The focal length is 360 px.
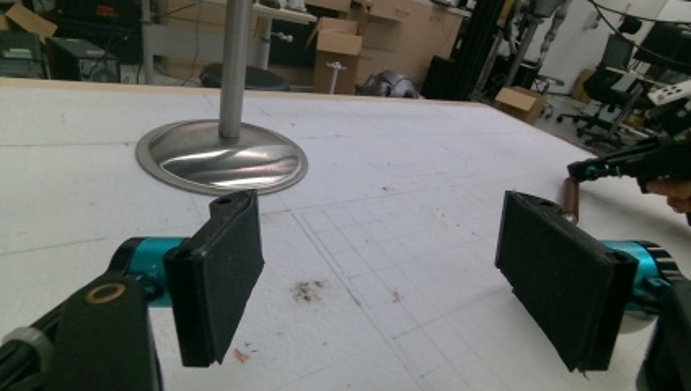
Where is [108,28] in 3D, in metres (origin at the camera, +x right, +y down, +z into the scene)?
(-1.525, -1.073, 2.253)

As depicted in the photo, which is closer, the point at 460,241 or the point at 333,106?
the point at 460,241

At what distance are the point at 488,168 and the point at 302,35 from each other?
2.534m

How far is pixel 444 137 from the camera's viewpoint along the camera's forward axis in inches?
20.30

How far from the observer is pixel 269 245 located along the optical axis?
23.7 centimetres

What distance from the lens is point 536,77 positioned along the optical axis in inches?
145.81

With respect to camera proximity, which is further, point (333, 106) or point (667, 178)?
point (333, 106)

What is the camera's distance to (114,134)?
31.5 cm

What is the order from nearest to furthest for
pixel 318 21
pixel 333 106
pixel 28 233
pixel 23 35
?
pixel 28 233, pixel 333 106, pixel 23 35, pixel 318 21

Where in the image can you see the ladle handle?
[567,196]

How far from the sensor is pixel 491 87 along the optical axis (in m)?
3.649

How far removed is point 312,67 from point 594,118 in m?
2.980

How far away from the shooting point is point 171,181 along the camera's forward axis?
26.9cm

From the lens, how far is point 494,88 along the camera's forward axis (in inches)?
142.54

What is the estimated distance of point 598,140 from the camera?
11.129 feet

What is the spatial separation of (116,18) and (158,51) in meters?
0.797

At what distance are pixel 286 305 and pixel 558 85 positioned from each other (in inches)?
191.88

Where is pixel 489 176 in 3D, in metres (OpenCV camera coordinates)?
(0.175, -0.023, 0.429)
